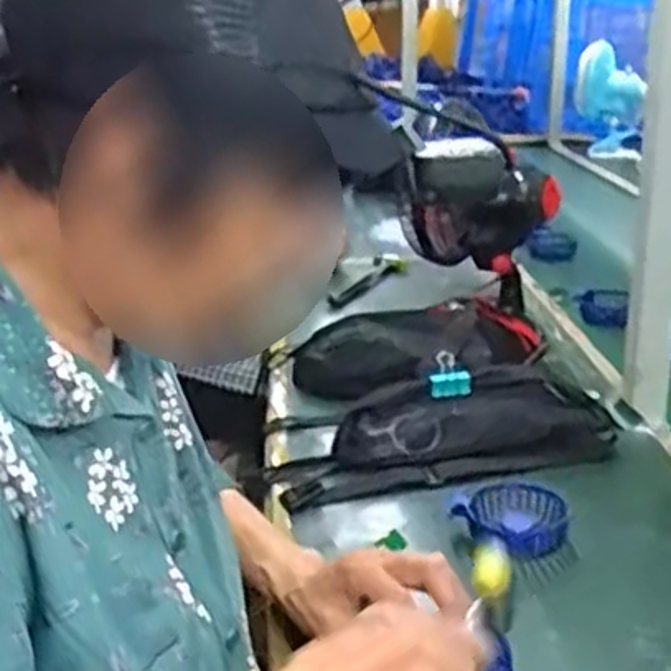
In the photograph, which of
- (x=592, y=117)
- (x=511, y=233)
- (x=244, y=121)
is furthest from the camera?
(x=592, y=117)

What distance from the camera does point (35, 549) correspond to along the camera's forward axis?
0.512 m

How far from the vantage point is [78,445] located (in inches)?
22.75

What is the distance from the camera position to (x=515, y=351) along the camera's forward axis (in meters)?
1.246

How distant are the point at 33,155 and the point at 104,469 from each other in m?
0.189

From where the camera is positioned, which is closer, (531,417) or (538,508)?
(538,508)

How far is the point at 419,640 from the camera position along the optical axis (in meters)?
0.587

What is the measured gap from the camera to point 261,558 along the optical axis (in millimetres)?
798

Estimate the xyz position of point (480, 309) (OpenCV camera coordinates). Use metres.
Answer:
(0.190, -0.035, 1.316)

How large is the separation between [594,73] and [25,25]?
7.929 feet

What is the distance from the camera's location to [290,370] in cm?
127.0

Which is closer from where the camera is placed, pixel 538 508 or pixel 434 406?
pixel 538 508

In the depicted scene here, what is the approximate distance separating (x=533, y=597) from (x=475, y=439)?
9.58 inches

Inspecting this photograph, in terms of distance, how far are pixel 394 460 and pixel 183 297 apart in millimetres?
493

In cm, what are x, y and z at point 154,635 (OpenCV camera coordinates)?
(-10.9, 18.0, 60.3)

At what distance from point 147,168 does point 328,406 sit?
71.7 centimetres

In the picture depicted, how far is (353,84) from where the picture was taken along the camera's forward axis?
55.1cm

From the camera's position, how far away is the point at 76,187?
1.728ft

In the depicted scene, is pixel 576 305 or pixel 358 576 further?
pixel 576 305

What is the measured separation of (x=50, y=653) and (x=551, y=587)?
452 mm

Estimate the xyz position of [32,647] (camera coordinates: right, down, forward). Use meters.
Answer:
(-0.156, 0.160, 0.516)

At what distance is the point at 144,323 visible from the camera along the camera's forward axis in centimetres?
61.5

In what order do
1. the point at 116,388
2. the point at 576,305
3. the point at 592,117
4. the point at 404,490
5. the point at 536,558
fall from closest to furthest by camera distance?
1. the point at 116,388
2. the point at 536,558
3. the point at 404,490
4. the point at 576,305
5. the point at 592,117
